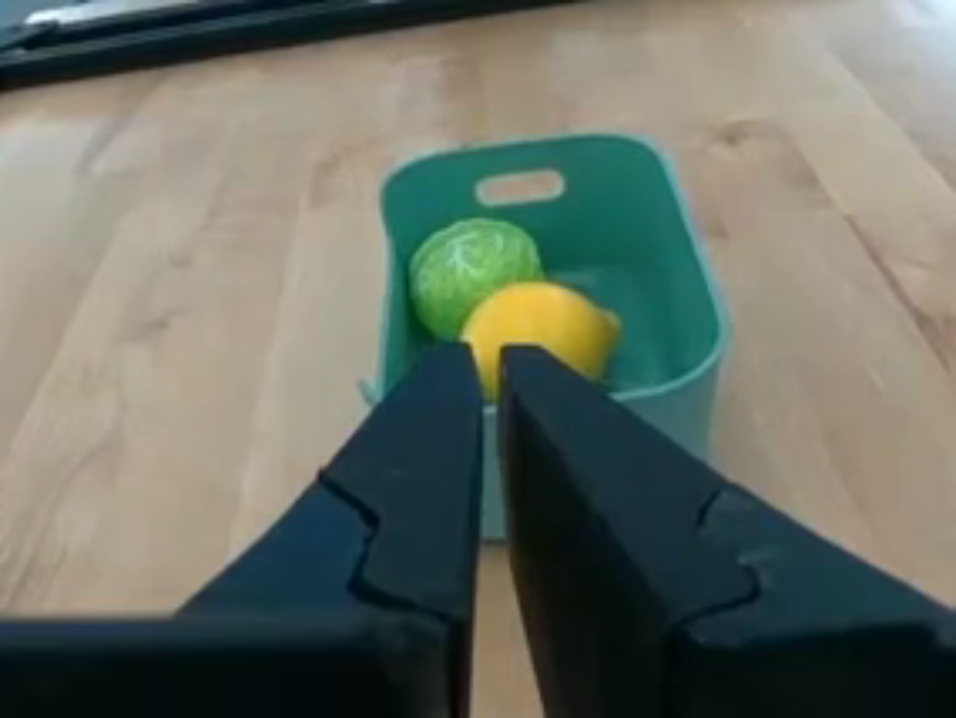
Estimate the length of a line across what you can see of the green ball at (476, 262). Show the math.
Real span ~ 4.6 cm
Endpoints: (414, 307), (521, 231)
Span in the image = sqrt((521 - 414)**2 + (307 - 231)**2) = 131 px
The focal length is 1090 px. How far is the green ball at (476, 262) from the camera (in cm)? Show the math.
Depth = focal length * real span / span in the image = 1090 * 4.6 / 131 = 38.3 cm
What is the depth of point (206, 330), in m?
0.45
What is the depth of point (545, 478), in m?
0.09
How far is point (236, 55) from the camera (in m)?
0.73
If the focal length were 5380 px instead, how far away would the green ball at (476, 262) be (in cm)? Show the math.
Depth = focal length * real span / span in the image = 5380 * 4.6 / 131 = 188.9 cm
